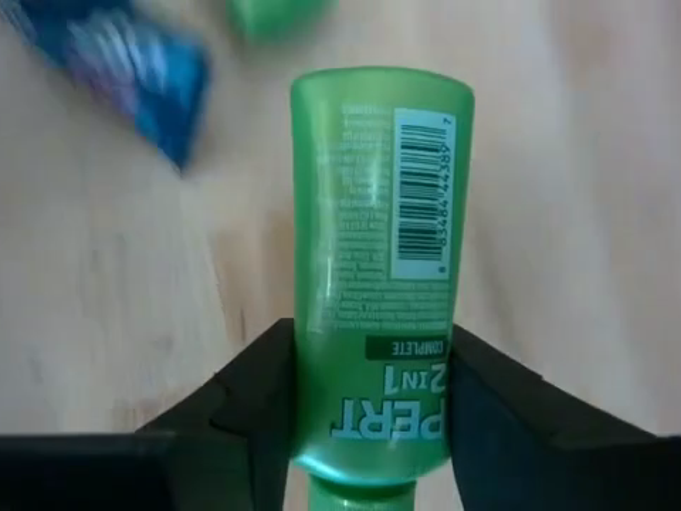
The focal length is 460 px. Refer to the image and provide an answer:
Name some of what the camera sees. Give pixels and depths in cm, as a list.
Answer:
- green bottle (376, 270): 8.5 cm

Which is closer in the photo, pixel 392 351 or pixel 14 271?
pixel 392 351

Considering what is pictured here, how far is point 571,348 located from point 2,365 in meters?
0.185

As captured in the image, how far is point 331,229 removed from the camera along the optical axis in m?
0.086

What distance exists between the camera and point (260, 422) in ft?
0.211

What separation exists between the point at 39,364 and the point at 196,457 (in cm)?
12.4

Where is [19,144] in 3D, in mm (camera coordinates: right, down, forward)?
(-101, -35, 139)

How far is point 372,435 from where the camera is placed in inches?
3.40

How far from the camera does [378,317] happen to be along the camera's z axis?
0.086 meters

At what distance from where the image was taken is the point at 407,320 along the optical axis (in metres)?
0.086

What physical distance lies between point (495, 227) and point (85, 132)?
139 millimetres

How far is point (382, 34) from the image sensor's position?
161mm

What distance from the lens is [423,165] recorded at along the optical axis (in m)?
0.085

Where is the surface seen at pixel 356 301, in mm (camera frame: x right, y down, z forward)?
(3, 9, 86)

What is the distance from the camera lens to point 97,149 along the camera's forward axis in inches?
5.63

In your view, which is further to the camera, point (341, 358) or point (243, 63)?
point (243, 63)

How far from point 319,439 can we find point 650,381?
0.138 m
